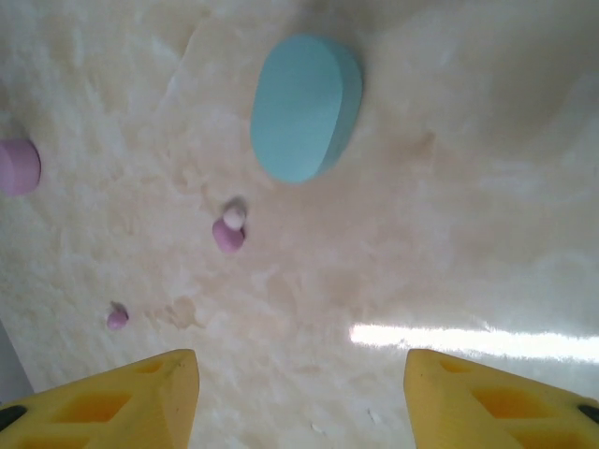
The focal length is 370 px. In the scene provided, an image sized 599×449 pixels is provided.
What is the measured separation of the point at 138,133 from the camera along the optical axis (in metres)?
0.247

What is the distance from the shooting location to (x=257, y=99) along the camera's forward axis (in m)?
0.156

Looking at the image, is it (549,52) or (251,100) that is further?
(251,100)

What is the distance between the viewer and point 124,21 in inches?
8.69

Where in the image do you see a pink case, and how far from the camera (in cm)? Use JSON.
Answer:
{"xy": [17, 166], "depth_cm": 32.3}

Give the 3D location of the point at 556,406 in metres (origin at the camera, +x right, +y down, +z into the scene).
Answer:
(0.044, 0.031, 0.063)

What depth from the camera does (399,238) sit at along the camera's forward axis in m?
0.167

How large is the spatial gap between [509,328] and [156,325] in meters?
0.269

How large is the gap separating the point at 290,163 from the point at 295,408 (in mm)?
174

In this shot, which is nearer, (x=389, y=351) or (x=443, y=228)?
(x=443, y=228)

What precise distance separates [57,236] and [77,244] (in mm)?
39

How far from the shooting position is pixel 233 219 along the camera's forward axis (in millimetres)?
210

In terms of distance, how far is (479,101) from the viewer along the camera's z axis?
0.133 m

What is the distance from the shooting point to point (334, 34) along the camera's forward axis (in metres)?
0.154

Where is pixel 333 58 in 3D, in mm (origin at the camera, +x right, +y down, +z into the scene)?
(12, -61, 132)

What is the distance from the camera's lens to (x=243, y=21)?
176 mm

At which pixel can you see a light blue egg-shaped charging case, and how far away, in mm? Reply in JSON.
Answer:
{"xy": [304, 105], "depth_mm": 144}

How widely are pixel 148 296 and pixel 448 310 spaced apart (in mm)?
241

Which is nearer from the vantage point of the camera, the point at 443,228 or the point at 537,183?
the point at 537,183
